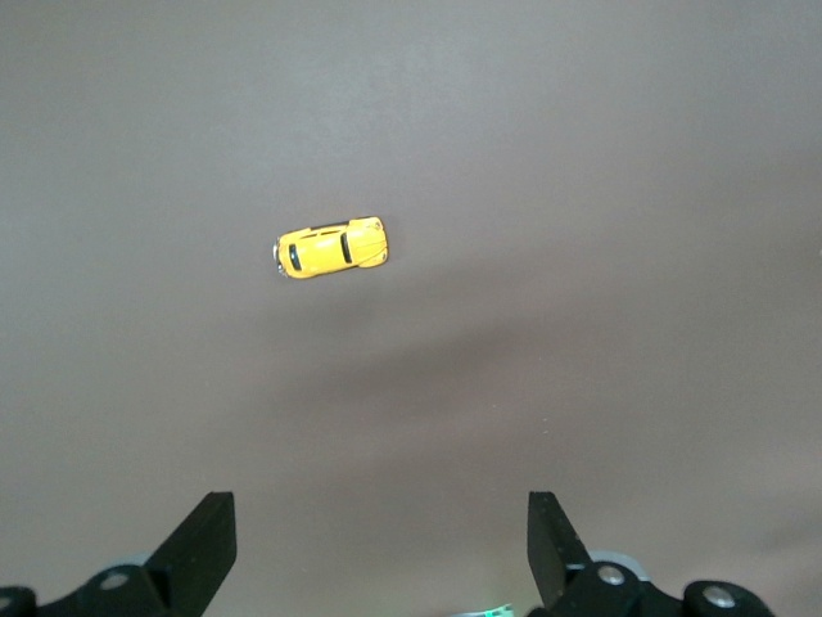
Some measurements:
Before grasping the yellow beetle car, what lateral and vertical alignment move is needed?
3.4 inches left / 3.7 inches up
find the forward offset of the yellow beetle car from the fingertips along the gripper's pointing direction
approximately 12.3 inches
